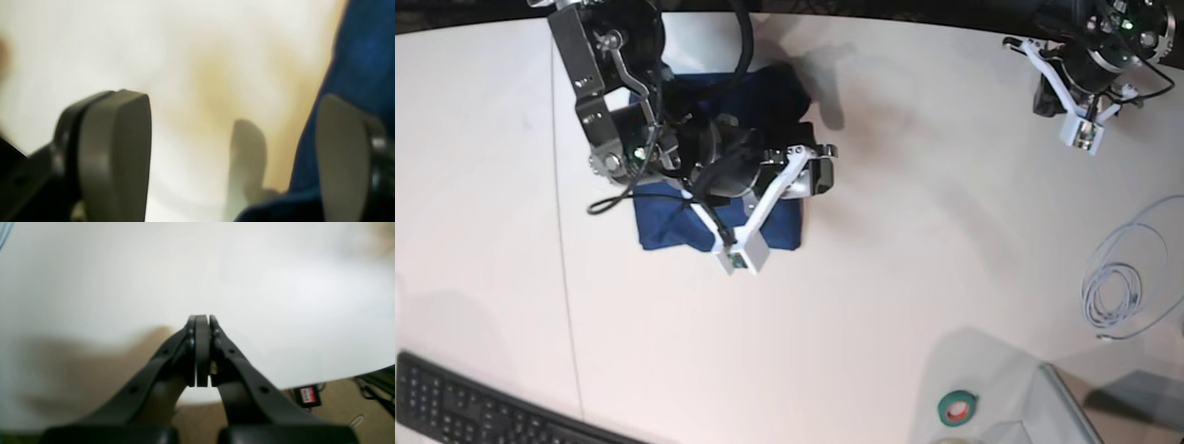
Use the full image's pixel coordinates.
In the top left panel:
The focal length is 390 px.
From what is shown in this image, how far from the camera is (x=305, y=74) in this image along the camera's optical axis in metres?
0.192

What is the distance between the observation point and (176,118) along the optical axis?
9.61 inches

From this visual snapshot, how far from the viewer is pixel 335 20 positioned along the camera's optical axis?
0.595 ft

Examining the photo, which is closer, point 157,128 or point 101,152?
point 101,152

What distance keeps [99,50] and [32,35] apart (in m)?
0.078

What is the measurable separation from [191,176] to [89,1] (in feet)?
0.457

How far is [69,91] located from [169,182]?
4.41 inches

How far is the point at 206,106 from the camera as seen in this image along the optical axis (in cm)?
22.9

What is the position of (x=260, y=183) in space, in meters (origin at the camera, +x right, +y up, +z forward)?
(0.035, -0.040, 0.212)

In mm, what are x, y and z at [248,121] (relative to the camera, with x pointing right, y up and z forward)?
(29, -6, 214)

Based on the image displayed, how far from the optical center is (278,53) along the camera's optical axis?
7.88 inches

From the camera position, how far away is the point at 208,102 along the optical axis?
0.750ft

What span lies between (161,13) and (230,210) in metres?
0.125

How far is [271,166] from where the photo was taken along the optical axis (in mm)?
207

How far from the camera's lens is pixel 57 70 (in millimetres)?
312

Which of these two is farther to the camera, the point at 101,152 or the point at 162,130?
the point at 162,130

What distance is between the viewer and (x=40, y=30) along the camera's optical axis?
31.8 centimetres

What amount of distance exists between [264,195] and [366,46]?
0.095 metres

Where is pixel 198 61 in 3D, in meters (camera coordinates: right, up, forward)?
(0.001, 0.028, 0.230)

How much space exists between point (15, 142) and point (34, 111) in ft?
0.147
